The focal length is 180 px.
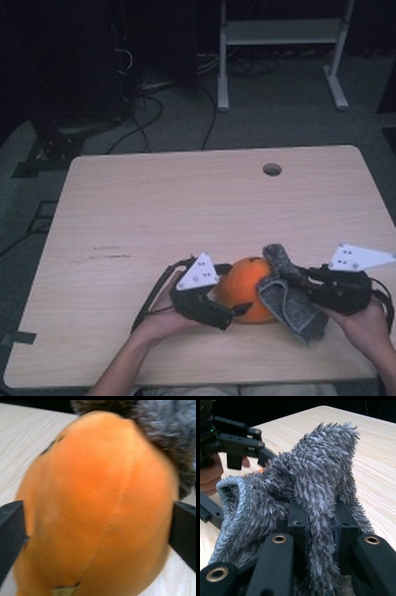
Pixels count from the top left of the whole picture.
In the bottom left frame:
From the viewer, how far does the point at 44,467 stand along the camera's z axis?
0.280ft

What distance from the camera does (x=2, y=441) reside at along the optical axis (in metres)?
0.323

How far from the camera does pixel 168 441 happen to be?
3.87 inches

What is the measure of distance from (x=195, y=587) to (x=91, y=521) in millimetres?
139

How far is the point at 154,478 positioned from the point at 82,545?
43mm

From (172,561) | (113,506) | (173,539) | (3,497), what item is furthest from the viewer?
(3,497)

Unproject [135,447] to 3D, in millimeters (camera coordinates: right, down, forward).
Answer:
(19, -26, 91)

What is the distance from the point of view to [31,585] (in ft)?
0.301

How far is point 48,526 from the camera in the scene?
8.0 cm

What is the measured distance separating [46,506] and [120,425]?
0.050 m

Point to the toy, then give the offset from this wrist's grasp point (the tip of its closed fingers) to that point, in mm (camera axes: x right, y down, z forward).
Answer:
(95, 506), offset (1, -4, -40)

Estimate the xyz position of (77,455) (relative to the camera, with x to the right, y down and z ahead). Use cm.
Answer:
(-0.9, -1.9, 7.7)

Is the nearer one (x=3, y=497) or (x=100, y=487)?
(x=100, y=487)

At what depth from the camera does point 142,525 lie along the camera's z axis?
0.262 ft

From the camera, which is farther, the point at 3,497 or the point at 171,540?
the point at 3,497

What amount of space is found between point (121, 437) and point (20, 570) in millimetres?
87

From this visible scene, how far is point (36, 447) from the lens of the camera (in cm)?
31.5

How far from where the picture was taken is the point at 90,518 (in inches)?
2.93
